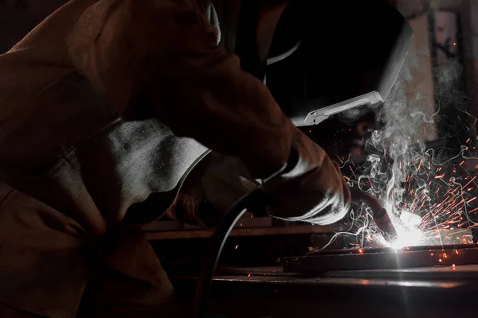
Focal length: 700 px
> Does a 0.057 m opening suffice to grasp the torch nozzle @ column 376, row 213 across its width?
yes
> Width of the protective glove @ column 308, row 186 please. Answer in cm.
14.2 cm
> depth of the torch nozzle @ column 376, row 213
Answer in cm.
157.4 cm
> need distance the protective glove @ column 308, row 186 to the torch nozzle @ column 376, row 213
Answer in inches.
15.6 in
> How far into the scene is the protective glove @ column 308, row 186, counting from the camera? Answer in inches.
48.6 in
